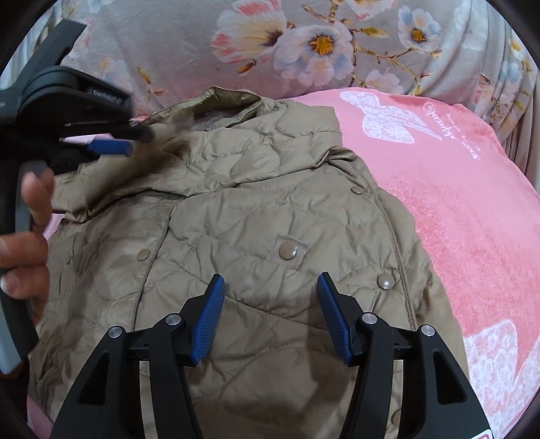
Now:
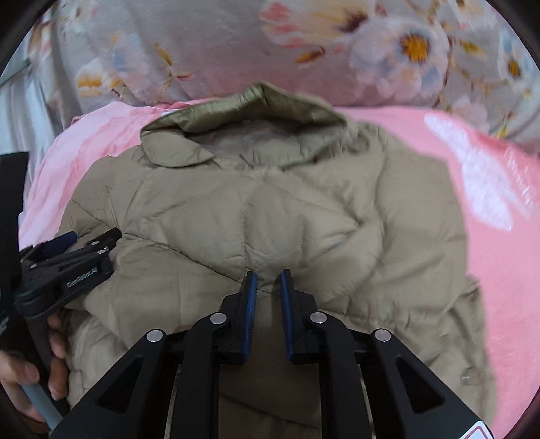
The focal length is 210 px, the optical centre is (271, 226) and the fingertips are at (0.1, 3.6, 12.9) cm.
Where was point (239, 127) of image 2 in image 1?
[203, 117]
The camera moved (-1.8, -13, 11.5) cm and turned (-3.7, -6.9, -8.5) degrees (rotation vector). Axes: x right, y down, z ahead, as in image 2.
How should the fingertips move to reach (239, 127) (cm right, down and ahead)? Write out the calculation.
Match in image 1: (203, 117)
Lens distortion: too large to triangulate
Depth by eye ≈ 24.4 cm
Right of the camera ≈ -4.0 cm
Down from the camera ≈ -12.5 cm
From the fingertips = (right, down, depth) - fingertips = (-4.0, -12.5, 24.4) - (0.1, 3.6, 12.9) = (-4.1, -16.1, 11.5) cm
Between the fingers? no
